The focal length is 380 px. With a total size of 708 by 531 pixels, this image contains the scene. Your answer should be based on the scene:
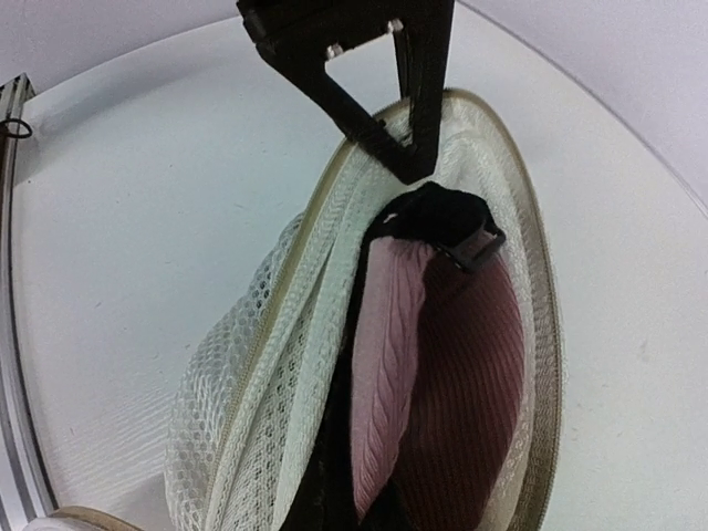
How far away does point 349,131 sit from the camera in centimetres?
12.7

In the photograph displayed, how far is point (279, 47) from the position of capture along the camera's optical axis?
9.8cm

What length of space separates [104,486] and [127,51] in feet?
1.74

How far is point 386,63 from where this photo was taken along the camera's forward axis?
0.40 meters

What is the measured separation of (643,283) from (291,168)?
331 mm

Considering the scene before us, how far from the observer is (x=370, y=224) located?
0.13m

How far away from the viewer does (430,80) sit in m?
0.12

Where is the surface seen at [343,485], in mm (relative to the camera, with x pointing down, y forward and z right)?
(46, 70, -1)

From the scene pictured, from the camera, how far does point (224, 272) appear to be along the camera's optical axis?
255 mm

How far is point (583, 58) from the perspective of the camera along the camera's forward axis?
453mm

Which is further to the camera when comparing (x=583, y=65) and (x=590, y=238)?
(x=583, y=65)

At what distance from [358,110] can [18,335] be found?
295mm

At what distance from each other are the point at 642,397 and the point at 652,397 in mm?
12

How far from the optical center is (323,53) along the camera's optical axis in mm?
103

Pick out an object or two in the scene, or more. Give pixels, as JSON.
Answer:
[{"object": "bra", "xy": [443, 354]}]

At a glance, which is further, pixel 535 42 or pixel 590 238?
pixel 535 42

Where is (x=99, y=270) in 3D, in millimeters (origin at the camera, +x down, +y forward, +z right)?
(3, 249, -189)

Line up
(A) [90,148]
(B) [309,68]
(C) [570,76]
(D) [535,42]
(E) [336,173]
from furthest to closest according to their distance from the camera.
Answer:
(D) [535,42], (C) [570,76], (A) [90,148], (E) [336,173], (B) [309,68]
